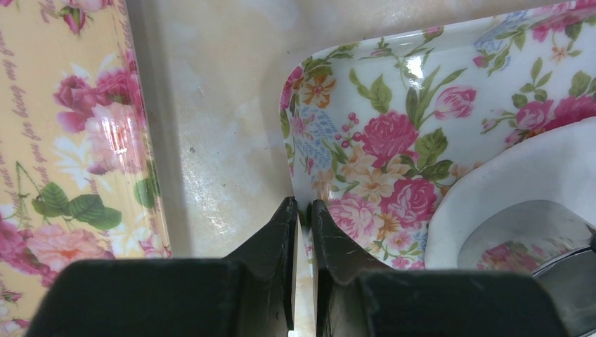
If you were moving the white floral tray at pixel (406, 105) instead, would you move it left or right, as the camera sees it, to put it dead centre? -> left
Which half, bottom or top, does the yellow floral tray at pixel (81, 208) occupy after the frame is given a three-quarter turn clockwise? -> bottom
